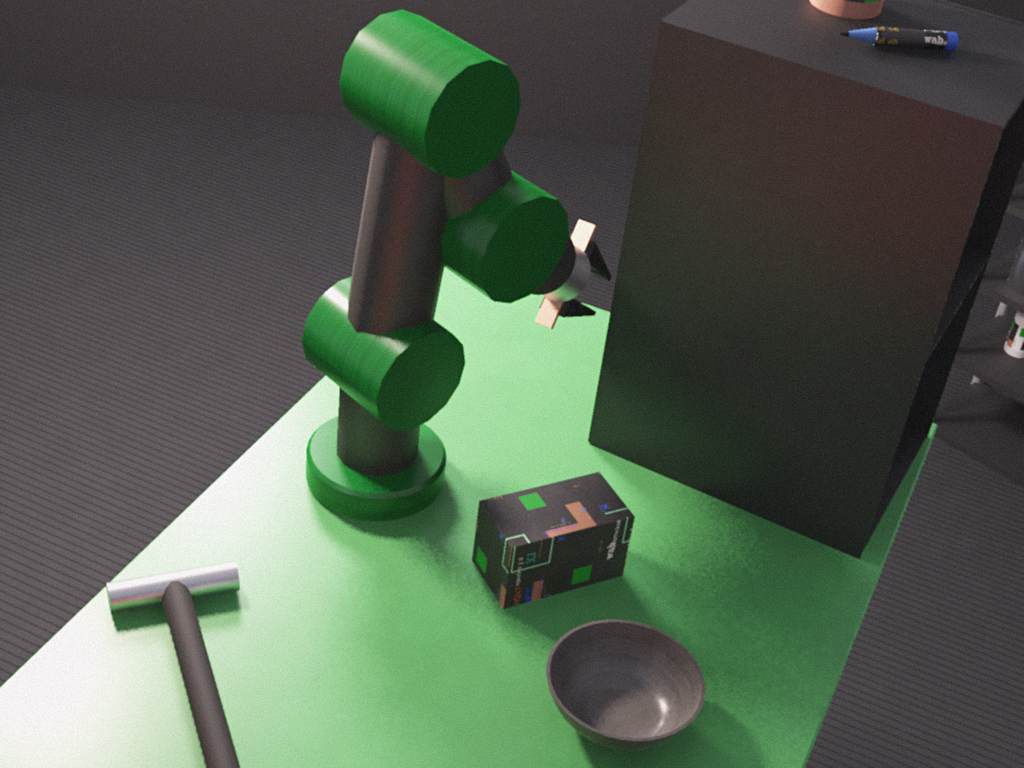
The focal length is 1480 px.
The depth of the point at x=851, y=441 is 1.36 m.
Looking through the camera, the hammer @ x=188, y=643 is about 1.21 m away.
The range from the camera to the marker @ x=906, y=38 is 1.25 m.
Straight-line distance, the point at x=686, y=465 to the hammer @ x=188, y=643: 0.53 m.
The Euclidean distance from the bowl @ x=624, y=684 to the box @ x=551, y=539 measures 0.14 m.
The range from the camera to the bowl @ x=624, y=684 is 1.26 m.
